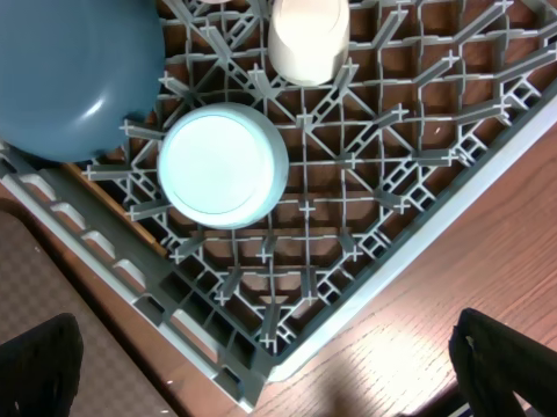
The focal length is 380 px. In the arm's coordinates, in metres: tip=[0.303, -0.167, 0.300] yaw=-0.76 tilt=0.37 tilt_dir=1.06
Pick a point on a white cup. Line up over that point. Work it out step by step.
White cup: at (308, 30)
Spot straight below the gripper: (290, 220)
Error right in the picture ≈ 0.015 m
Error up in the picture ≈ 0.154 m
Picture right, in the arm's axes = (cos(yaw), sin(yaw)) = (cos(-0.76), sin(-0.76)) = (0.725, -0.689)
Picture up, in the arm's axes = (-sin(yaw), cos(yaw)) = (0.689, 0.725)
Move = error right · picture right + error up · picture up = 0.015 · (0.725, -0.689) + 0.154 · (0.689, 0.725) = (0.117, 0.101) m
Target = tip + move = (0.303, -0.167) + (0.117, 0.101) = (0.420, -0.066) m
Distance to move = √(0.117² + 0.101²) = 0.155 m
Already lined up (within 0.02 m)? 0.155 ≥ 0.02, so no
